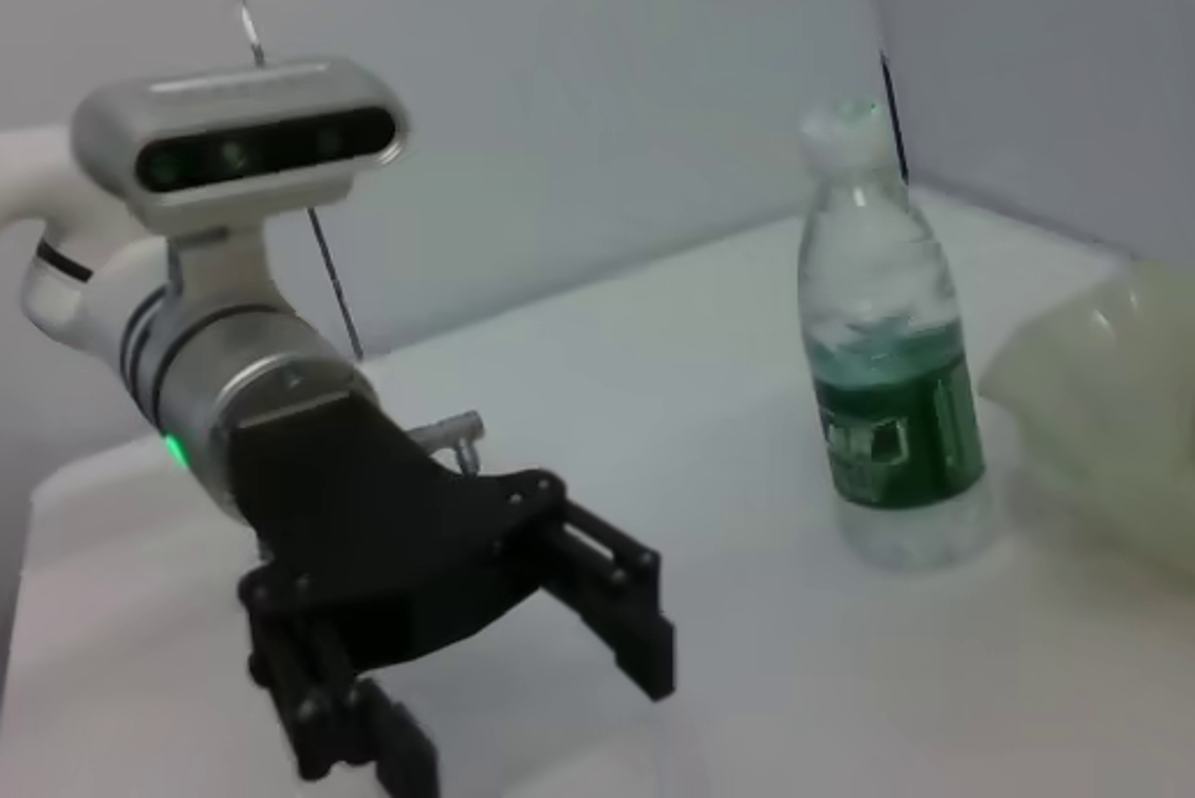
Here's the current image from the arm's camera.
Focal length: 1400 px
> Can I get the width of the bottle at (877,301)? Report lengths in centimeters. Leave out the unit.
5.7
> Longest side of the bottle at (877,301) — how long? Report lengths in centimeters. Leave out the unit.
17.9
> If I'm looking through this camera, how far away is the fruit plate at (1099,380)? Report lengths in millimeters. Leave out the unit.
576
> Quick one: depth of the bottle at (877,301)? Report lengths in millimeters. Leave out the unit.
493
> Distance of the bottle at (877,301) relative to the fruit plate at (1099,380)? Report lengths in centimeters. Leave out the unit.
13.7
